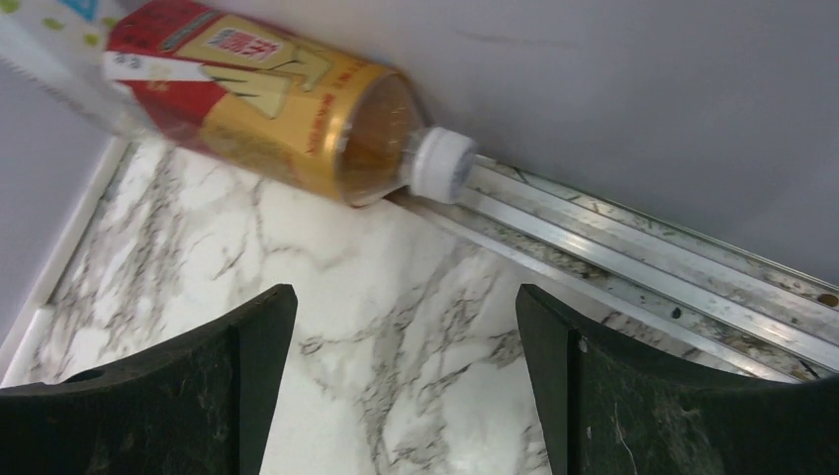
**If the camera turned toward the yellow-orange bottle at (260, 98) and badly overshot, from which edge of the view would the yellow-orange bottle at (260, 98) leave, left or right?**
right

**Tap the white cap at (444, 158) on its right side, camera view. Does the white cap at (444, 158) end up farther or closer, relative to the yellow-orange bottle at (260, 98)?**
closer

